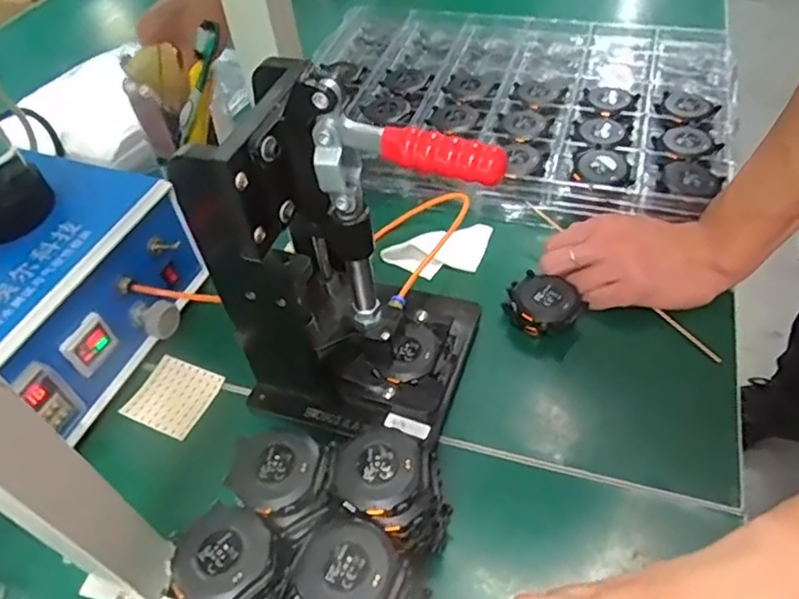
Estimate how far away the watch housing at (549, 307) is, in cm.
47.5
